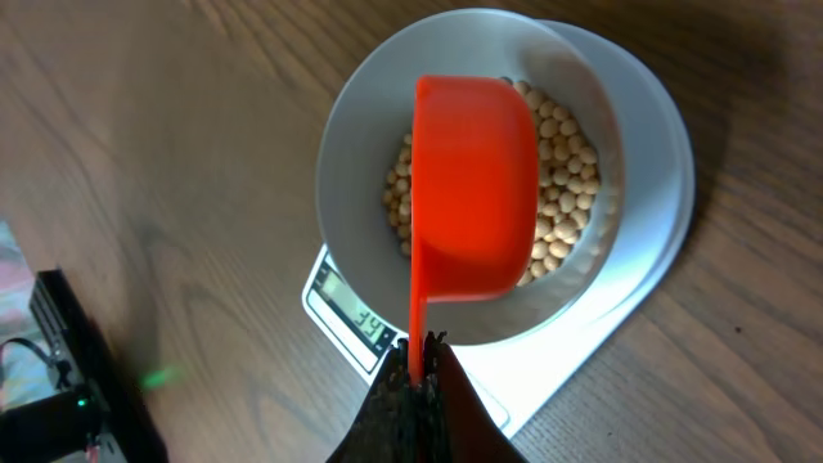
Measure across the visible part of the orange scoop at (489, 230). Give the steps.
Real size ≈ 2.8 cm
Endpoints: (412, 229), (533, 231)
Size in the image = √((533 − 412)² + (231 − 229)²) = 121 px
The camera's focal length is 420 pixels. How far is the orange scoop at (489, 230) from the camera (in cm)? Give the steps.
Depth = focal length × real size ÷ size in the image = 420 × 2.8 ÷ 121 = 9.7 cm
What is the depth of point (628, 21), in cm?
19.0
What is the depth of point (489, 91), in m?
0.101
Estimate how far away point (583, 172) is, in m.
0.159
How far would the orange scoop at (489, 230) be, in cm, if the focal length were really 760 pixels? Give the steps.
Depth = focal length × real size ÷ size in the image = 760 × 2.8 ÷ 121 = 17.6 cm
